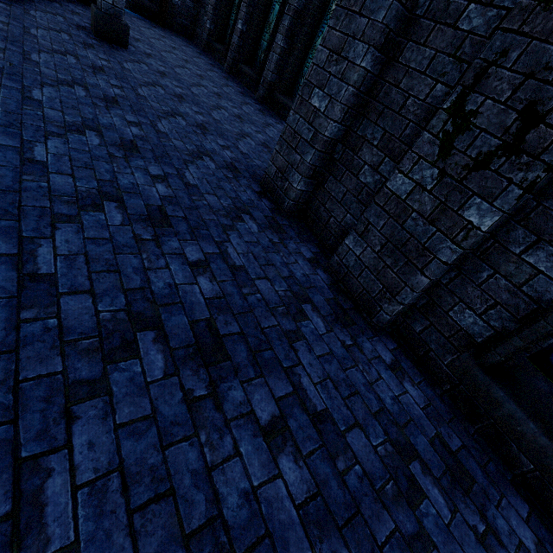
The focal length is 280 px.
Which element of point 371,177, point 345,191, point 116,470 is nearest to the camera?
point 116,470

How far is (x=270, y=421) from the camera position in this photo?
179cm

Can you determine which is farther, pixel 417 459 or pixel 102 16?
pixel 102 16

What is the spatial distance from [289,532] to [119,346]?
54.8 inches

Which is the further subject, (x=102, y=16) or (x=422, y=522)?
(x=102, y=16)

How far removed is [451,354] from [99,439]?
2881 millimetres

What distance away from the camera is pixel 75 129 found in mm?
3283

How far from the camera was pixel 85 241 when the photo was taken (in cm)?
218

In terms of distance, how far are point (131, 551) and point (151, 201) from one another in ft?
8.89

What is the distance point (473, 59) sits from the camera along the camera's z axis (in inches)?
94.7

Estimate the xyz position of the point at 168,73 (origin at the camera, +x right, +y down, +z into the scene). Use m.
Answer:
(-2.76, -5.23, 7.11)

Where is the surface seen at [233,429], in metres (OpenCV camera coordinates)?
(-0.26, 0.91, 1.66)

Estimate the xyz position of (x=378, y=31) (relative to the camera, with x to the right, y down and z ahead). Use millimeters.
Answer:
(1021, -2464, 2781)

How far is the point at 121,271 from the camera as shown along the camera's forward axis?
6.95 feet

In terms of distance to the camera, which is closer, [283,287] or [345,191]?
[283,287]

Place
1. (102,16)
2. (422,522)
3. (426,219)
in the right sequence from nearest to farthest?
1. (422,522)
2. (426,219)
3. (102,16)

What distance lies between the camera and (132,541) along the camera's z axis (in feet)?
3.84

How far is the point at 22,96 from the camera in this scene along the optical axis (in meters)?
3.30

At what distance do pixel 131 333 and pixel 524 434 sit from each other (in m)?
2.90

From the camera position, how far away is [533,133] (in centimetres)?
193

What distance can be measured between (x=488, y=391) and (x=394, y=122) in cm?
273

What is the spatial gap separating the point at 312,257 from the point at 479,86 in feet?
7.08

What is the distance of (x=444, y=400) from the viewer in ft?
8.71
